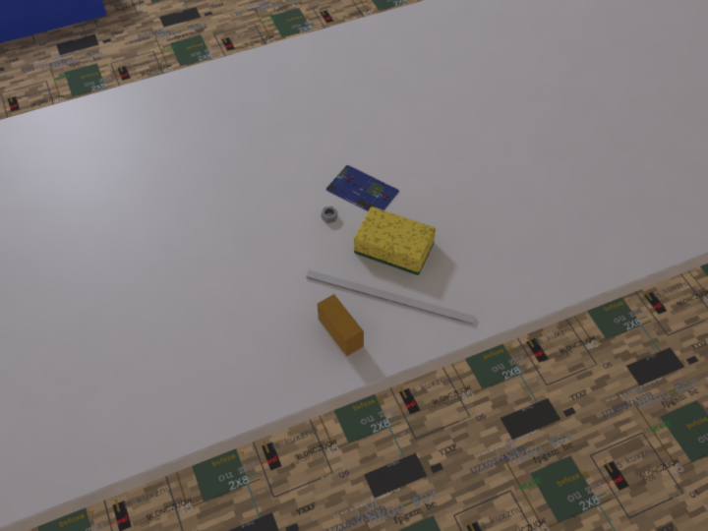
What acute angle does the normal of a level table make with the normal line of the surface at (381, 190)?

0°

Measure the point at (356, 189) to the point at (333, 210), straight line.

5.4 cm

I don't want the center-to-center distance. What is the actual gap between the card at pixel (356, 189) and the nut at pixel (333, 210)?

2.5 cm

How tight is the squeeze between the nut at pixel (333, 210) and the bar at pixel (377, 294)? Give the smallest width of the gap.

7.9 cm

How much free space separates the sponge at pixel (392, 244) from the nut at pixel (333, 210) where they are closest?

4.2 cm

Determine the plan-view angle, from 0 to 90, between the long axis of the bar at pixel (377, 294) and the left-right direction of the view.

19°

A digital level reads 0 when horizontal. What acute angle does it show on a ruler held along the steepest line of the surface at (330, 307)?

0°

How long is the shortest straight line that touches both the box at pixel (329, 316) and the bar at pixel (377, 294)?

3.3 cm

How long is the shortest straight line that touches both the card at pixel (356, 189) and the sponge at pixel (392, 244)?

1.0 cm

